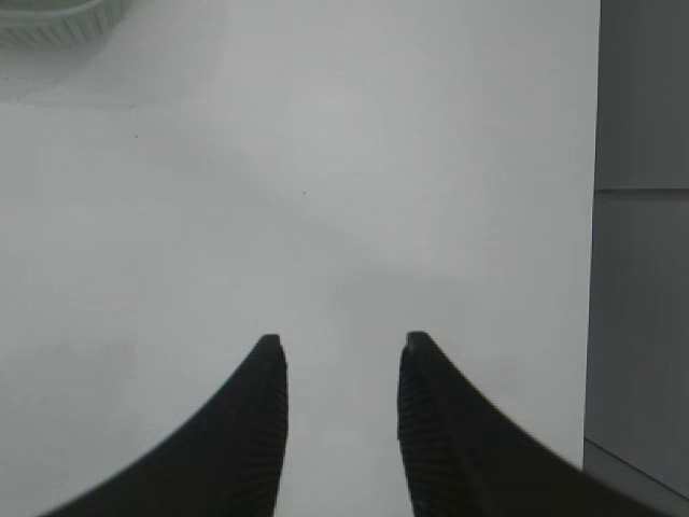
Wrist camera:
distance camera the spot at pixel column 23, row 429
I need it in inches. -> 11.5 inches
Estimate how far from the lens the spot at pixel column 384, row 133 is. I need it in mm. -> 347 millimeters
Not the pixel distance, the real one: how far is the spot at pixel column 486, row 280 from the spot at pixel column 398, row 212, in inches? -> 3.4 inches
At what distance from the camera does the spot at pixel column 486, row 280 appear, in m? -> 0.382 meters
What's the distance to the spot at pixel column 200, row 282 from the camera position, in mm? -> 316 millimeters
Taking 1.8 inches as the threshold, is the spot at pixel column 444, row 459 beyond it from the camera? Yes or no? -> yes
